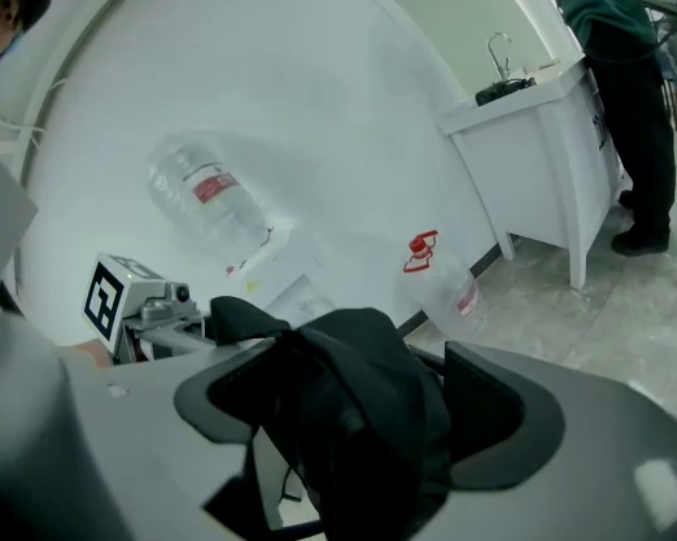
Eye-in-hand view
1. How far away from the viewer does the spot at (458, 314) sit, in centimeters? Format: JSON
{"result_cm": 72.2}
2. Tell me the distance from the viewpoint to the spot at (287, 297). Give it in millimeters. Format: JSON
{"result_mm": 574}
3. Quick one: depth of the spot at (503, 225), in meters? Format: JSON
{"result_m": 0.750}
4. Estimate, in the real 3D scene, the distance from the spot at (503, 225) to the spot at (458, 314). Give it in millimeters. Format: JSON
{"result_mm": 512}
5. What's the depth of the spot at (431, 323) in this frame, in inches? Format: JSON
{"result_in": 38.6}
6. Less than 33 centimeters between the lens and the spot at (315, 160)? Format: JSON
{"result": false}
